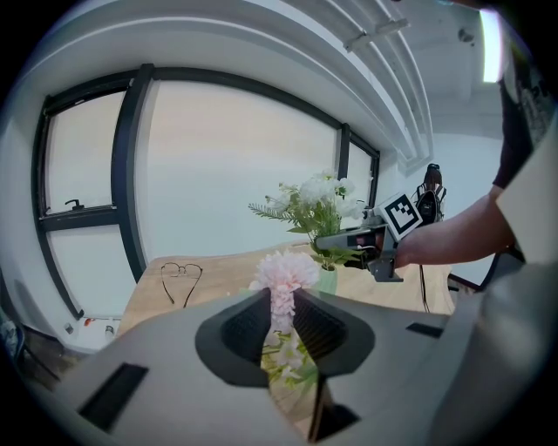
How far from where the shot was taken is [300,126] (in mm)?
935

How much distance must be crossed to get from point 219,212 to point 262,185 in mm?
349

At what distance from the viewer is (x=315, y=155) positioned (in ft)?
3.518

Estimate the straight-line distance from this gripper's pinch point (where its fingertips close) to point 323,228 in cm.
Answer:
15.7

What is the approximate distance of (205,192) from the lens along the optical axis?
730 millimetres

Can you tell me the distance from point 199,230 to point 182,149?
1.653 feet

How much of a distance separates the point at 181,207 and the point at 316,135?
1.196 metres

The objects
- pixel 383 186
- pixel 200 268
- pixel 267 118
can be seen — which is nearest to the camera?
pixel 200 268

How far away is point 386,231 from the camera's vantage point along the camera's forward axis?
0.175 m

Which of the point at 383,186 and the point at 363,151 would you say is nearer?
the point at 363,151

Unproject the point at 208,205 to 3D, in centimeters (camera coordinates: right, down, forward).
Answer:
(-44.0, -11.3, 75.9)

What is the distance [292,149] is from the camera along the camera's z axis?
3.130 ft

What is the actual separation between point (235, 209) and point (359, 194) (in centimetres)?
152.1

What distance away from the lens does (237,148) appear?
76.1 centimetres

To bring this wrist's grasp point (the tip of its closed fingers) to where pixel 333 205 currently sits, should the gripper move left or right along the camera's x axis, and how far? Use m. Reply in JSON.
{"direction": "right", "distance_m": 0.089}

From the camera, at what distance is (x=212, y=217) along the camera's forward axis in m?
0.786

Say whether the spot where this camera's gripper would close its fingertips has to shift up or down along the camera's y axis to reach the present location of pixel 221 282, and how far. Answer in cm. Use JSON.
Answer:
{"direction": "down", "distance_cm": 12.9}

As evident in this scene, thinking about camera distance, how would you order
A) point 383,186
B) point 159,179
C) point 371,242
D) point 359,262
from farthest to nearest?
point 383,186 → point 159,179 → point 359,262 → point 371,242

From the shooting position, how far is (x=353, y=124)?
1.025m

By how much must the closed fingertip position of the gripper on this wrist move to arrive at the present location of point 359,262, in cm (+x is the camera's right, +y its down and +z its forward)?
(14.7, 2.3, 11.6)

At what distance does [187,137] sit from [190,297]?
0.826 metres

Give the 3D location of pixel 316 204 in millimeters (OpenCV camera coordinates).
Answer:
(64, -33, 225)

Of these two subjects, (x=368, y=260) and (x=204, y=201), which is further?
(x=204, y=201)

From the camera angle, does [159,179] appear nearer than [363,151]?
Yes

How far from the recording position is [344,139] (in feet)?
3.653

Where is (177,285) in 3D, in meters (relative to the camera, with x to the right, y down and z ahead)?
(-0.299, 0.183, 0.308)

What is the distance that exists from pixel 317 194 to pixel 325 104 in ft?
3.823
